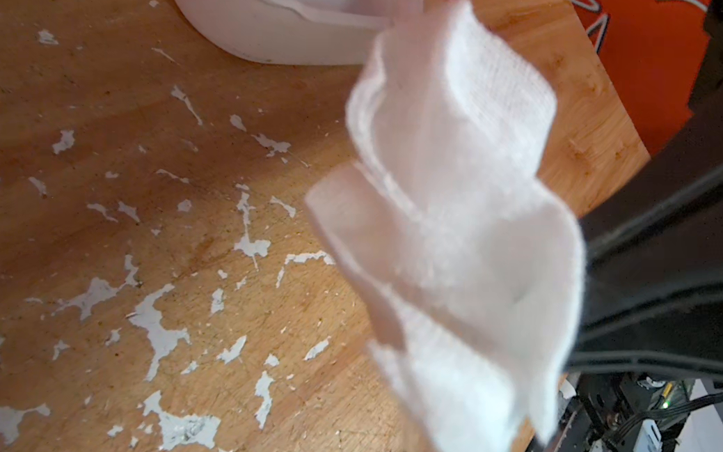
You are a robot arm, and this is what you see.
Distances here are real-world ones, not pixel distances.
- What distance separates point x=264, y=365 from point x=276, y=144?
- Straight line: 4.3 inches.
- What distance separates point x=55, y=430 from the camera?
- Estimated at 7.6 inches.
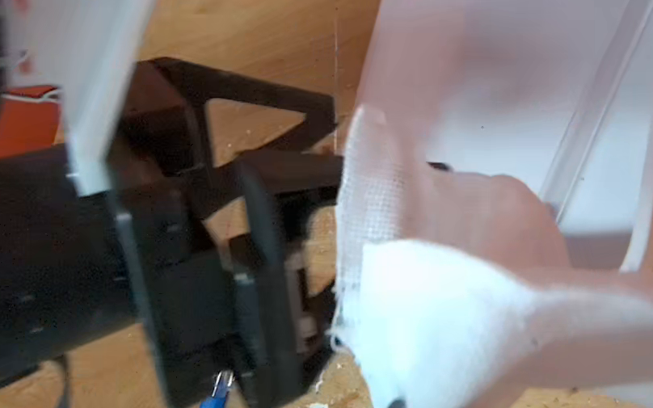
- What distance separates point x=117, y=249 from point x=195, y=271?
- Straight line: 1.0 inches.
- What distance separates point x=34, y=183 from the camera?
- Estimated at 6.9 inches.
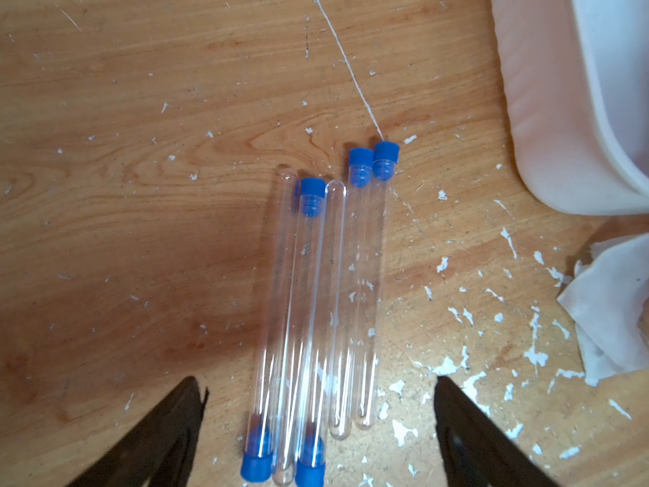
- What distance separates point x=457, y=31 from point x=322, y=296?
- Straight line: 8.5 inches.
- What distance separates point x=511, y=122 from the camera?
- Estimated at 7.9 inches.
